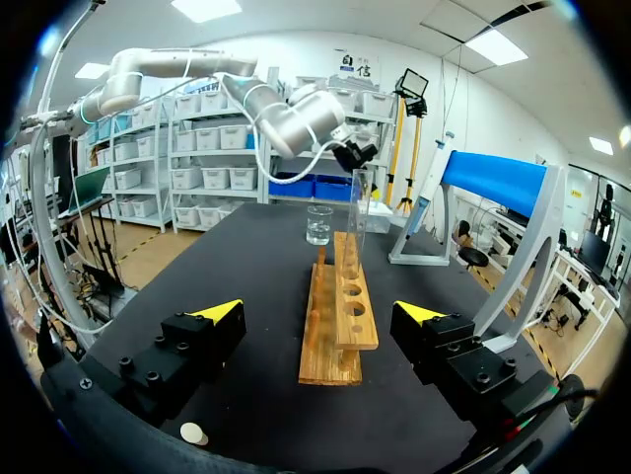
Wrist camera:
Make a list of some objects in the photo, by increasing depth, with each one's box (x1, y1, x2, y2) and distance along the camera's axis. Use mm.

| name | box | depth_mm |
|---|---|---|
| white storage bin | [175, 94, 200, 117] | 1576 |
| white storage bin | [358, 92, 394, 118] | 1593 |
| white storage bin | [200, 91, 227, 113] | 1602 |
| white storage bin | [327, 87, 356, 112] | 1610 |
| white storage bin | [219, 125, 247, 149] | 1696 |
| white storage bin | [195, 127, 220, 150] | 1747 |
| white storage bin | [176, 130, 196, 152] | 1760 |
| blue storage bin | [315, 176, 352, 201] | 1836 |
| blue storage bin | [269, 172, 315, 198] | 1845 |
| white storage bin | [202, 168, 230, 190] | 1899 |
| white storage bin | [172, 168, 202, 190] | 1923 |
| white storage bin | [230, 167, 257, 191] | 1936 |
| white storage bin | [175, 206, 200, 226] | 2001 |
| white storage bin | [132, 197, 158, 217] | 2045 |

